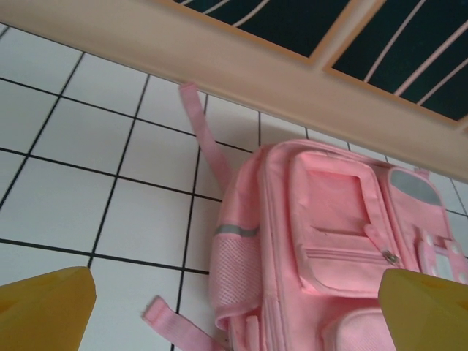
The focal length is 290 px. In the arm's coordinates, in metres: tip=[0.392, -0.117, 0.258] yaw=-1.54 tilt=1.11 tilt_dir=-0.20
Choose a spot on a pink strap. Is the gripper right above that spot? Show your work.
Pink strap: pixel (216, 160)
Where the gripper would land: (134, 342)
Gap right in the picture ≈ 0.075 m
Gap up in the picture ≈ 0.240 m
Picture right, in the arm's axes = (cos(yaw), sin(yaw)) = (cos(-1.54), sin(-1.54)) = (0.031, -1.000)
Picture up, in the arm's axes = (-sin(yaw), cos(yaw)) = (1.000, 0.031)
Move = gap right * picture right + gap up * picture up = 0.075 * (0.031, -1.000) + 0.240 * (1.000, 0.031) = (0.242, -0.068) m
Goal = tip + move = (0.392, -0.117) + (0.242, -0.068) = (0.634, -0.185) m
Length of the move = sqrt(0.242^2 + (-0.068)^2) = 0.251 m
Lined up (within 0.02 m)? 0.251 >= 0.02, so no
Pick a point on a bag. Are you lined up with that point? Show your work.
Bag: pixel (317, 216)
Where the gripper would land: (134, 342)
Gap right in the picture ≈ 0.144 m
Gap up in the picture ≈ 0.108 m
Picture right, in the arm's axes = (cos(yaw), sin(yaw)) = (cos(-1.54), sin(-1.54)) = (0.031, -1.000)
Picture up, in the arm's axes = (-sin(yaw), cos(yaw)) = (1.000, 0.031)
Move = gap right * picture right + gap up * picture up = 0.144 * (0.031, -1.000) + 0.108 * (1.000, 0.031) = (0.112, -0.141) m
Goal = tip + move = (0.392, -0.117) + (0.112, -0.141) = (0.504, -0.258) m
Length of the move = sqrt(0.112^2 + (-0.141)^2) = 0.180 m
Lined up (within 0.02 m)? 0.180 >= 0.02, so no
